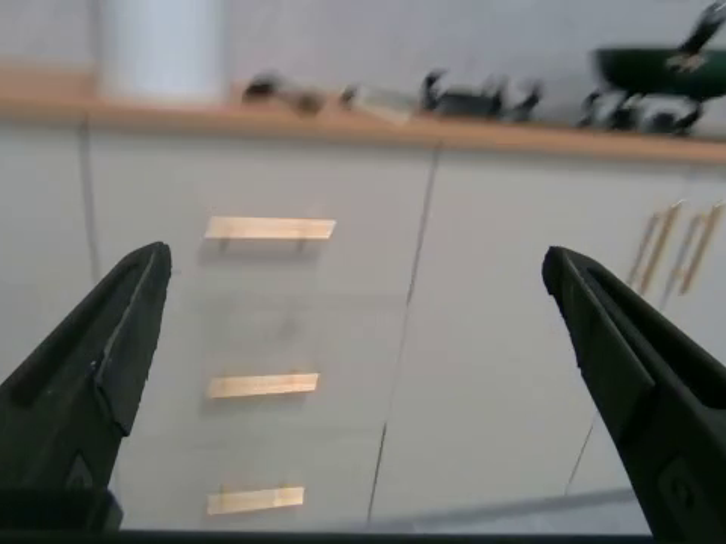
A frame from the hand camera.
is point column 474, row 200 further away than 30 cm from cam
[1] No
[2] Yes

2

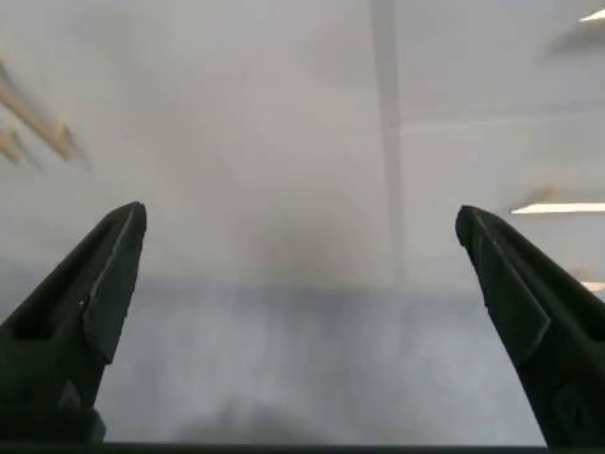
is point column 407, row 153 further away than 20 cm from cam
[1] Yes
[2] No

1

